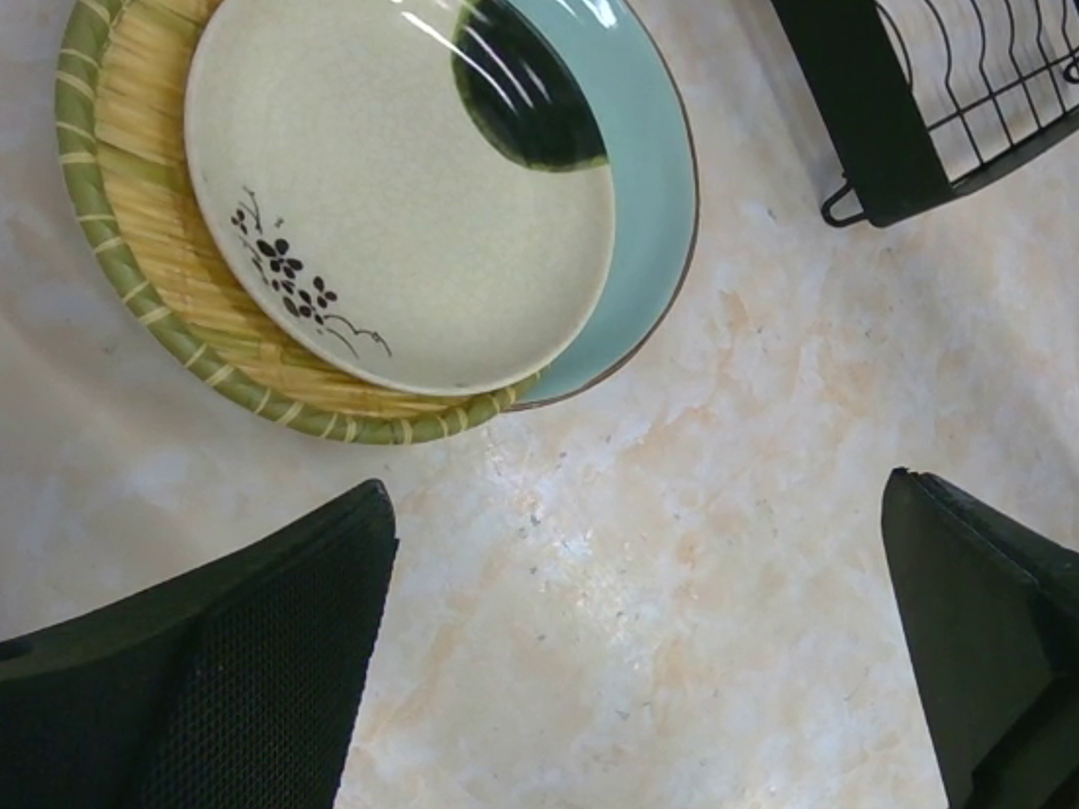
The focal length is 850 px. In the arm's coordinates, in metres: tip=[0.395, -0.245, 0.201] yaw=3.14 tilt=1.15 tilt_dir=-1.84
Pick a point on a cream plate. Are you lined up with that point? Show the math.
Cream plate: pixel (402, 179)
Going straight down, the gripper lands at: (390, 530)
Gap right in the image ≈ -0.013 m
Gap up in the image ≈ 0.118 m
Image right, in the arm's axes = (cos(yaw), sin(yaw)) = (cos(3.14), sin(3.14)) = (-1.000, 0.002)
Image up, in the arm's axes = (-sin(yaw), cos(yaw)) = (-0.002, -1.000)
Move = gap right * image right + gap up * image up = -0.013 * (-1.000, 0.002) + 0.118 * (-0.002, -1.000) = (0.013, -0.118) m
Goal = tip + move = (0.395, -0.245) + (0.013, -0.118) = (0.408, -0.363) m
Length of the move = sqrt(0.013^2 + (-0.118)^2) = 0.119 m
Lined up (within 0.02 m)? 0.119 >= 0.02, so no
